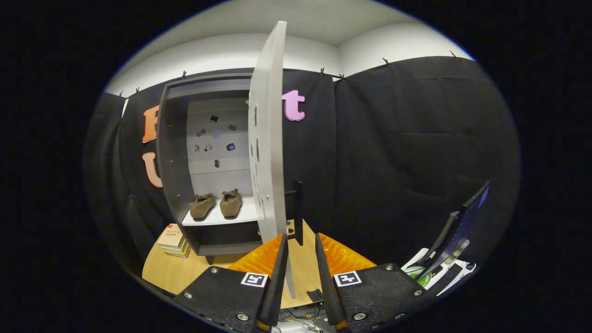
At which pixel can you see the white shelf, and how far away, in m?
[208,217], 0.494 m

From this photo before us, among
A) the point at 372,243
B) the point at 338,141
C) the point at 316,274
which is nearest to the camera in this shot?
the point at 316,274

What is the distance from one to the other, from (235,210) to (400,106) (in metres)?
0.97

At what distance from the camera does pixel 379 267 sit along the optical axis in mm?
65

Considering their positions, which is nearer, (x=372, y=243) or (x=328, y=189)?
(x=372, y=243)

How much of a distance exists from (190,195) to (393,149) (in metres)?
1.08

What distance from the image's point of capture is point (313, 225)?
3.870ft

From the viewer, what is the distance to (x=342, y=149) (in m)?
1.06

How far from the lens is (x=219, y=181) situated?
707 millimetres

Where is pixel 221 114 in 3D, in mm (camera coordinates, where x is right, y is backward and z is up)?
(-399, -649, 344)

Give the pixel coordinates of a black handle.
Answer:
[299,210]

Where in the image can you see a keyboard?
[446,277]

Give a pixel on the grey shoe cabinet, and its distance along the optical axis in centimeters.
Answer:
[173, 152], 44.7 centimeters

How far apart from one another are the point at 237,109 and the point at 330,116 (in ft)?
2.14

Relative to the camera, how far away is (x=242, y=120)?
70.0 cm

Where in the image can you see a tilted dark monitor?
(462, 222)

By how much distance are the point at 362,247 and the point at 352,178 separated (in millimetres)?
610

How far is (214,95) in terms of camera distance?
0.46 meters

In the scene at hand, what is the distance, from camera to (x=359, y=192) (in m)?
0.96

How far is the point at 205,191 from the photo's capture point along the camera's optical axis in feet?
2.23

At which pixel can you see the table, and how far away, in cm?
(305, 268), 55.2 cm

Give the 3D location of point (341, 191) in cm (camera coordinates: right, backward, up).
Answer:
(31.6, -112.2, -16.3)

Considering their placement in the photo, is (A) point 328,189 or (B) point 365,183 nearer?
(B) point 365,183
